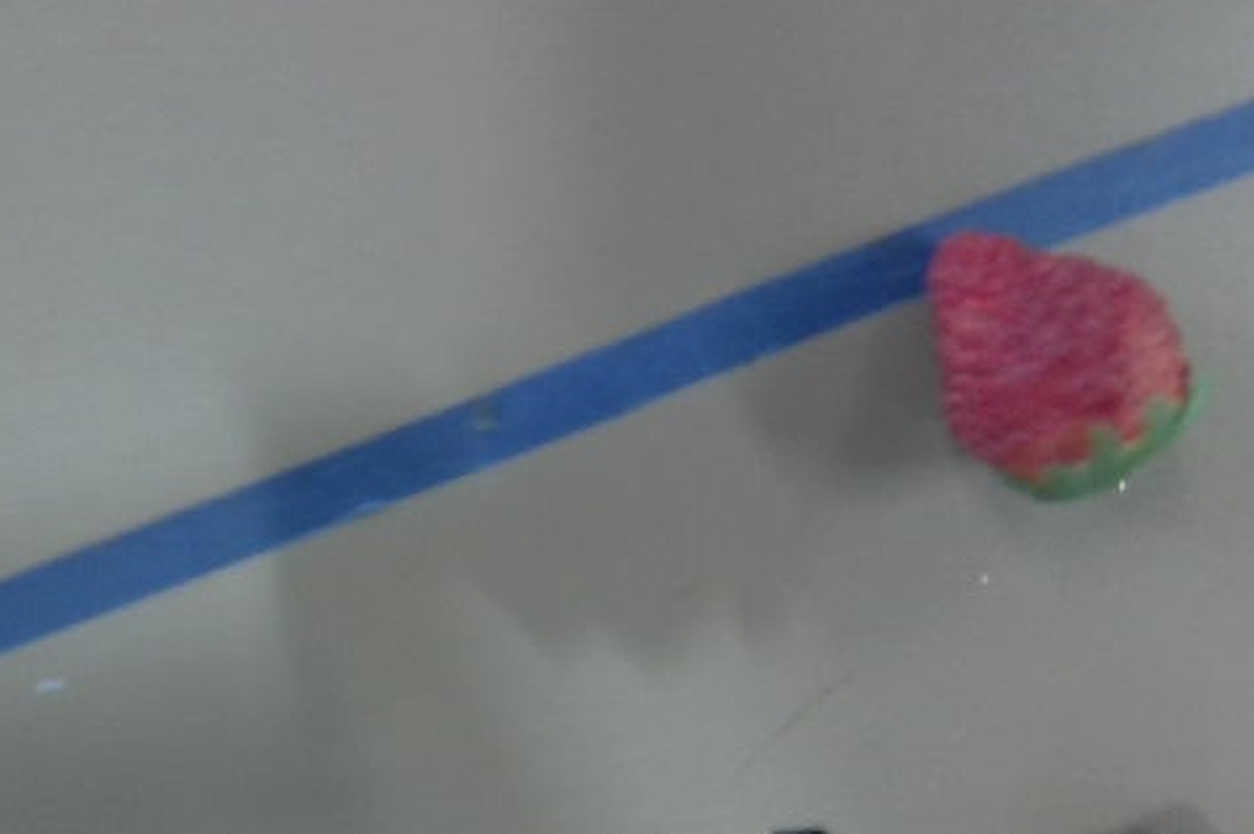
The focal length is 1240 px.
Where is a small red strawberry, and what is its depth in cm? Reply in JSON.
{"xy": [1067, 376], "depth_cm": 15.4}
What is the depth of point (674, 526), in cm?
17.7
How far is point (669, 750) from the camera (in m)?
0.189
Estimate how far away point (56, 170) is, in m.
0.149
